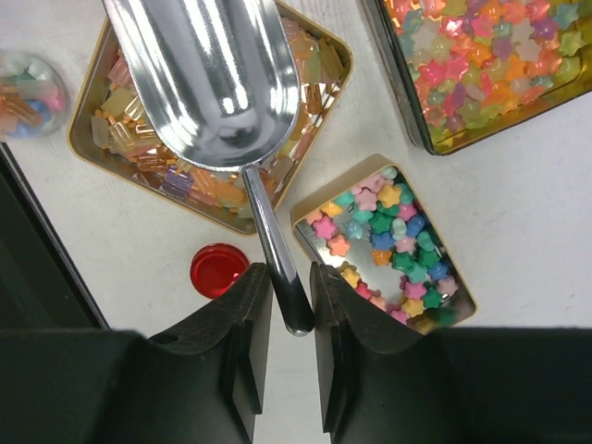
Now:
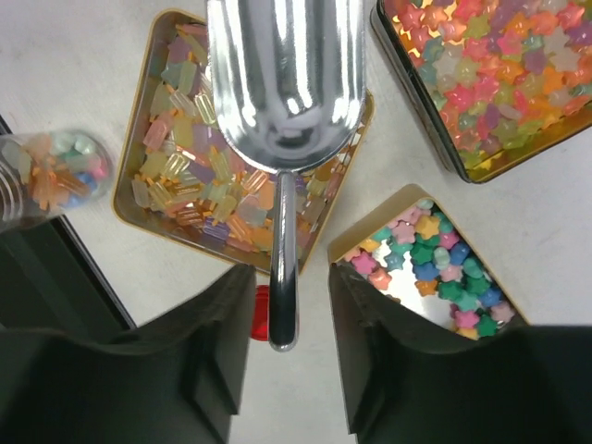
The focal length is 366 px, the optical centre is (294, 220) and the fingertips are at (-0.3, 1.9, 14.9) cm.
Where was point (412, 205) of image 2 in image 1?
[377, 170]
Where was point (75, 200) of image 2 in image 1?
[24, 129]
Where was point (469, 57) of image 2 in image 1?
[445, 35]
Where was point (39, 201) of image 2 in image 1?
out of view
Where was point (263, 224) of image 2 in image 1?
[227, 179]
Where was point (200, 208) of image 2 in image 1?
[163, 155]
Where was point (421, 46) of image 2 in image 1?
[401, 17]
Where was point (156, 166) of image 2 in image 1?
[120, 104]
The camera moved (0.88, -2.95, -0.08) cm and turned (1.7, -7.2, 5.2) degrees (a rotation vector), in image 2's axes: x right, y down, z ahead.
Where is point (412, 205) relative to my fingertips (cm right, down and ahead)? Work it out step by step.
Match in image 1: (377, 170)
Lens distortion: small
With the camera's turn undone = (377, 170) rotated by (-1.7, 7.2, -5.2) degrees = (422, 170)
Shift in y = 170 - 205 = -35 px
Pixels from centre = 170 - 220 = -50 px
Depth = (focal length * move down - pixels from centre * move ahead) / shift = (366 * (-2.95) - (-50) * (-0.08)) / (-35) = (-1079.7 - 4) / (-35) = -1083.7 / (-35) = 31.0 cm
Right of the camera = (x - centre x) * depth / focal length = (412 - 294) * 31.0 / 366 = 10.0 cm
Down from the camera = (y - centre y) * depth / focal length = (205 - 220) * 31.0 / 366 = -1.3 cm
Offset = (right, down, depth) - fingertips = (10.0, -1.3, 31.0) - (-0.3, 1.9, 14.9) = (10.3, -3.2, 16.1) cm
Would closing now pinch that exact spot? no
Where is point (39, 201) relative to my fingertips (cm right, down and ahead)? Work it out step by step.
Match in image 1: out of view, so can't triangulate
Depth: about 27.6 cm
Right of the camera: about -19.5 cm
Down from the camera: about -1.5 cm
Offset = (right, down, depth) - fingertips = (-19.5, -1.5, 27.6) - (-0.3, 1.9, 14.9) = (-19.2, -3.4, 12.7) cm
Would closing now pinch that exact spot? no
